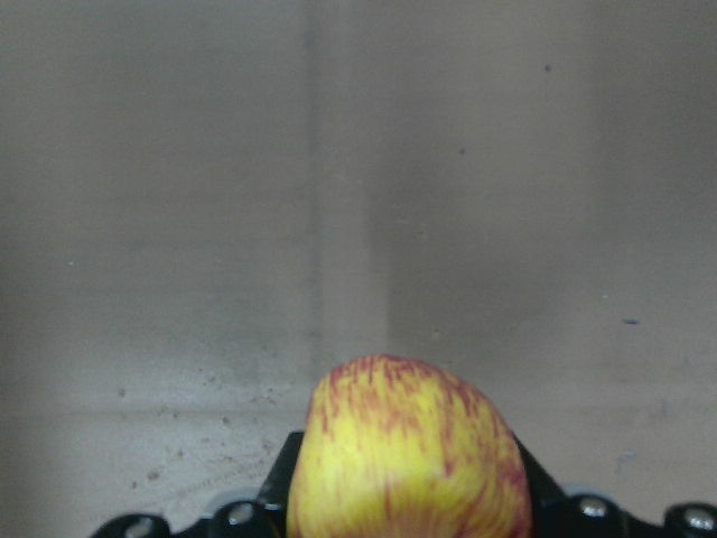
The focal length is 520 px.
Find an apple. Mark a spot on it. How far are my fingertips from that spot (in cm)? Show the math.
Where the fingertips would meet: pixel (399, 456), depth: about 16.0 cm
Apple: pixel (409, 454), depth: about 10.7 cm
Ahead = object depth - fingertip depth = 10.7 - 16.0 = -5.3 cm
Right of the fingertips: about -0.2 cm
Down from the fingertips: about -2.0 cm
Total distance = sqrt(ahead^2 + right^2 + down^2) = sqrt((-5.3)^2 + (-0.2)^2 + (-2.0)^2) = 5.7 cm
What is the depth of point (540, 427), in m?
0.225
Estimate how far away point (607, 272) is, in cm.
22.1
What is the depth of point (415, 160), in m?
0.218
